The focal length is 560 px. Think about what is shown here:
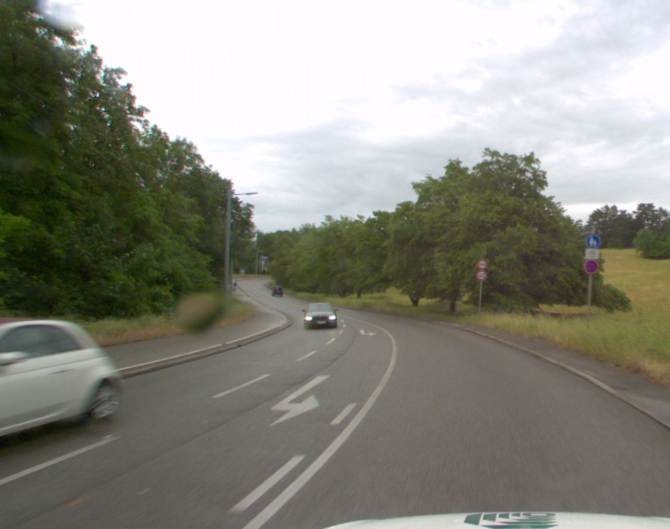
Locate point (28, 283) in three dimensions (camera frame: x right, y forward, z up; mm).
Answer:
(-11111, 26015, -855)

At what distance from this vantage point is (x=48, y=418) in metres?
8.07

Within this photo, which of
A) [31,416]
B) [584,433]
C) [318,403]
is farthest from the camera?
[318,403]

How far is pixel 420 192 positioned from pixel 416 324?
1692cm

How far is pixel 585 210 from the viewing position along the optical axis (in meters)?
15.2

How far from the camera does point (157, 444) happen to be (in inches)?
281

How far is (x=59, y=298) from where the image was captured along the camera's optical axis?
2698 cm

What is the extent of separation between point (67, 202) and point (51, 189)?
74 cm

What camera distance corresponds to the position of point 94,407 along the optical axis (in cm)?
888

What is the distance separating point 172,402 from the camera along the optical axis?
10.4 m

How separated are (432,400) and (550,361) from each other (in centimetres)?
541

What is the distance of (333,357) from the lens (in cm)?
1648

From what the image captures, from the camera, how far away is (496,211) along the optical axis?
3565 centimetres

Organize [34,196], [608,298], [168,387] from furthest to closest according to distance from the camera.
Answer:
[608,298]
[34,196]
[168,387]

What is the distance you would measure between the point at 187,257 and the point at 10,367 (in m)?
31.0

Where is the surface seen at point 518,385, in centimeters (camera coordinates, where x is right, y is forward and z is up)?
(327, 946, -214)

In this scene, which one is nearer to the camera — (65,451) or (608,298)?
(65,451)

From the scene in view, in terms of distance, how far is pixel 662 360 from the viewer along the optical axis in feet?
33.3

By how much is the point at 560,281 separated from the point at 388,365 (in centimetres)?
2295

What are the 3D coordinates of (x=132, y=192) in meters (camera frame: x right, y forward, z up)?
(-10.79, 37.41, 4.00)

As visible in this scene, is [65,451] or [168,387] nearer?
[65,451]

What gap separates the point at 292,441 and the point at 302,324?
32.0 metres
